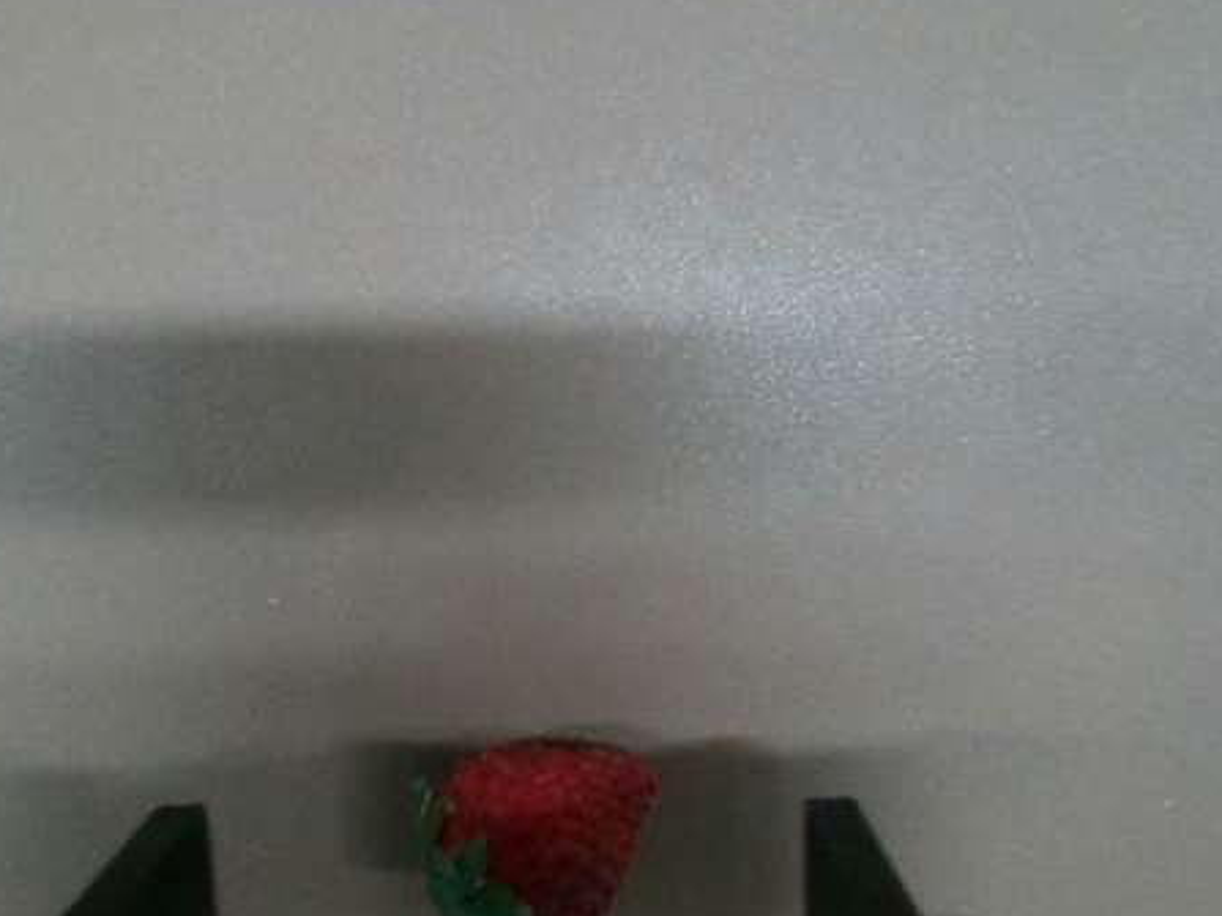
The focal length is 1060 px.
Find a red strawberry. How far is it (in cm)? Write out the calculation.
Location: (528, 835)
Endpoints: (422, 841), (629, 859)
Size in pixels = sqrt((629 - 422)^2 + (859 - 841)^2) = 208 px
Real size: about 3.1 cm
Distance from the camera = focal length * real size / size in pixels = 1060 * 3.1 / 208 = 15.8 cm
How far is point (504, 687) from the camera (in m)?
0.17
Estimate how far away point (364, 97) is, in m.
0.16
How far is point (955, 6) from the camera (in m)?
0.16
